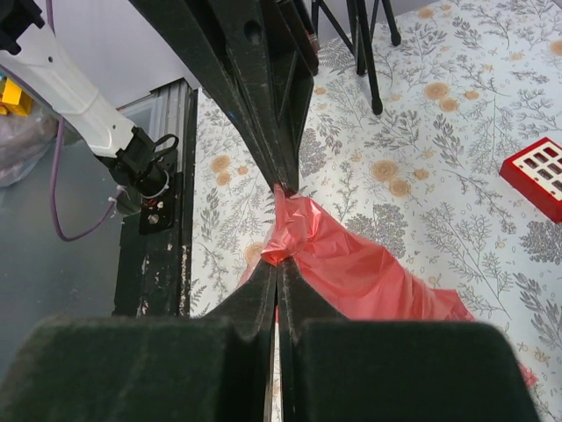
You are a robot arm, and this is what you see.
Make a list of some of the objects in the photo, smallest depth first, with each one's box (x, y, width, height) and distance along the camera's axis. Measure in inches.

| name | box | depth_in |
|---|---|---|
| red plastic crate | [500, 138, 62, 85] | 17.0 |
| black tripod | [312, 0, 89, 115] | 22.0 |
| yellow toy block | [1, 78, 31, 38] | 30.9 |
| clear plastic bag | [0, 104, 57, 84] | 32.1 |

